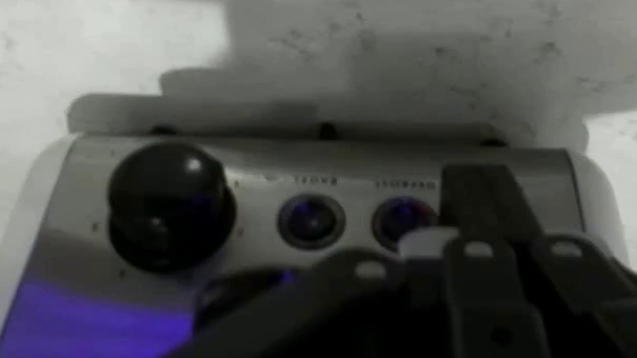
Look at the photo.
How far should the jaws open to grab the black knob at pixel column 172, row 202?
About 2.9 centimeters.
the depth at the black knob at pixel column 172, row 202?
About 17.0 centimeters.
